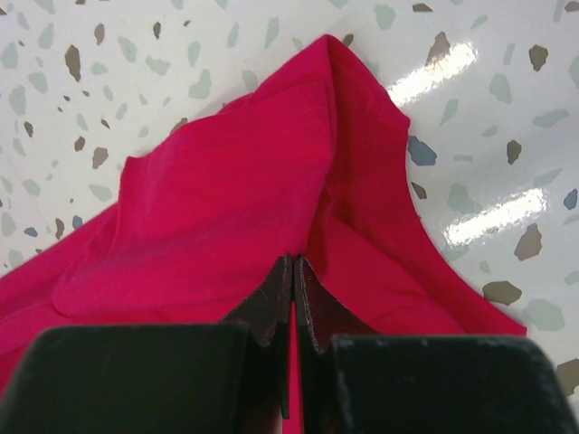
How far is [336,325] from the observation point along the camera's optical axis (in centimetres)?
7.9

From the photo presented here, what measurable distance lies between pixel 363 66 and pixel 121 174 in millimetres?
186

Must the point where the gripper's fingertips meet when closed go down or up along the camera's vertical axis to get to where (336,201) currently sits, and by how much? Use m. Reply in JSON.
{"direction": "up", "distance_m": 0.031}

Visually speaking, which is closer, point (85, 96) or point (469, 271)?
point (469, 271)

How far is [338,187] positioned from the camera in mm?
222

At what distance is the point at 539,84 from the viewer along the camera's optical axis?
0.187 metres

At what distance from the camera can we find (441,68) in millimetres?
197

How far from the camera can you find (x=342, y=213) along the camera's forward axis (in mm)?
226

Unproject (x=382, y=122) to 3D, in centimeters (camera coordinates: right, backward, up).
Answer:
(5.0, -20.9, 5.9)

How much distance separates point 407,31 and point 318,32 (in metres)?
0.051

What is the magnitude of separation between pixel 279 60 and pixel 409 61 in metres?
0.078

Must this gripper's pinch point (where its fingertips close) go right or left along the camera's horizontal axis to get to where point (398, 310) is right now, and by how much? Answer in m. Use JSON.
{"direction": "right", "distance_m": 0.065}

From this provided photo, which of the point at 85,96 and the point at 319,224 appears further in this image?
the point at 85,96

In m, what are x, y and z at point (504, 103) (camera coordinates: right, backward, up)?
(0.114, -0.193, 0.065)

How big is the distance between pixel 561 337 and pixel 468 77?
0.165 m

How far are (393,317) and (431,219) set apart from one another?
6.7cm

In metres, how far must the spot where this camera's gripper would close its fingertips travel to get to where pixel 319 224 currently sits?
0.075

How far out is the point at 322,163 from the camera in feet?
0.665

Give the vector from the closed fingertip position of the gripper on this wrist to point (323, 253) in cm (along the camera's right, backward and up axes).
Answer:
(1.8, -7.5, -0.2)

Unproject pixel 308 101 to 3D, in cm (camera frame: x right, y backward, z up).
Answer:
(0.7, -20.2, 6.9)

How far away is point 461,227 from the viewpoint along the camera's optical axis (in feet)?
0.703

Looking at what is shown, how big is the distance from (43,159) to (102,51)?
10.7 cm

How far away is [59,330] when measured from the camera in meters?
0.034

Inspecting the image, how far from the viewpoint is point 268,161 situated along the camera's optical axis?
214 mm

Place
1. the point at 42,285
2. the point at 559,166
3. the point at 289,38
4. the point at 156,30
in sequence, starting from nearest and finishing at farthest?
the point at 559,166 < the point at 289,38 < the point at 156,30 < the point at 42,285

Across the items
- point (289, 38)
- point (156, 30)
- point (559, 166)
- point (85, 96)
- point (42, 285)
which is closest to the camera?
point (559, 166)

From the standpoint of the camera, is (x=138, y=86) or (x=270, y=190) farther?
(x=138, y=86)
